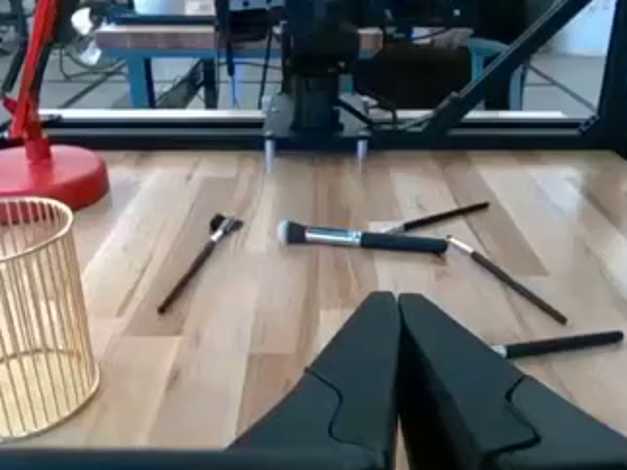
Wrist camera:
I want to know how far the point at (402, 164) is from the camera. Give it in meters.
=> 0.701
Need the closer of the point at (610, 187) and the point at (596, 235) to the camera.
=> point at (596, 235)
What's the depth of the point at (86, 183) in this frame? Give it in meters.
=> 0.598
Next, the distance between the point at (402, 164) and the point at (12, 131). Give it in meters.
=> 0.394
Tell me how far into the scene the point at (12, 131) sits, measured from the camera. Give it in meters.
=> 0.595
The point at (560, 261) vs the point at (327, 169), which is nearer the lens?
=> point at (560, 261)
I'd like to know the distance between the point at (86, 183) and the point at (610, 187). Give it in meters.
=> 0.521
